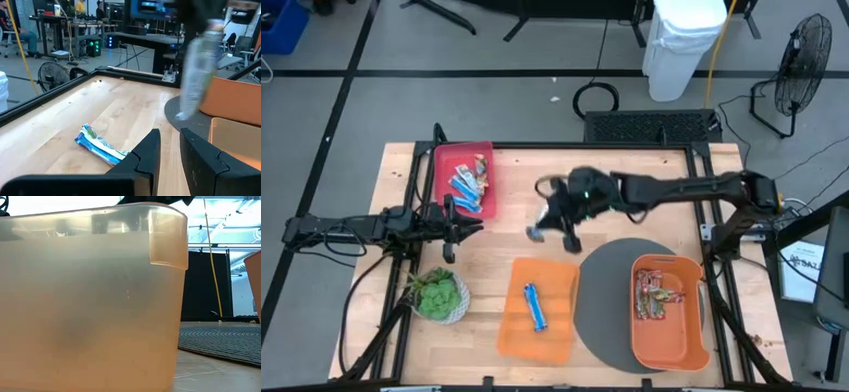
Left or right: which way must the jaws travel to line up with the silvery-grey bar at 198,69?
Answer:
right
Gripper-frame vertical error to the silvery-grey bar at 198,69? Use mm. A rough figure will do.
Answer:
21 up
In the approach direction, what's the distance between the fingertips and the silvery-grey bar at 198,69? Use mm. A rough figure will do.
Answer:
106
